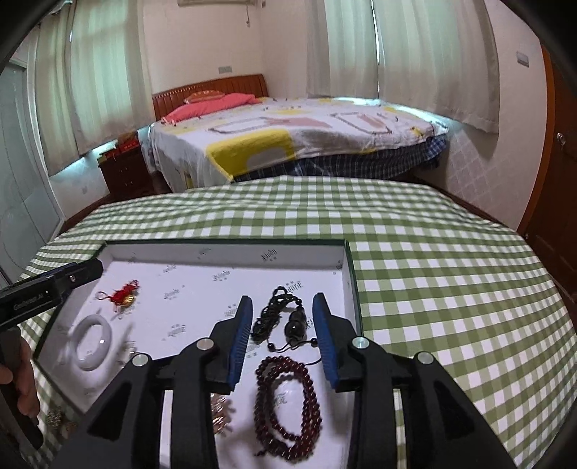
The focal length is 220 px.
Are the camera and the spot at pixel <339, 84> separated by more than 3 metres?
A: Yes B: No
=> B
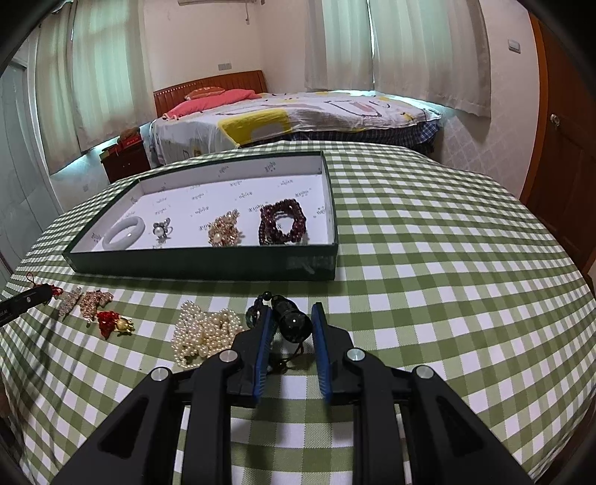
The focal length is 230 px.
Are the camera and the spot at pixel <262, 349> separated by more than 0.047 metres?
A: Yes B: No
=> A
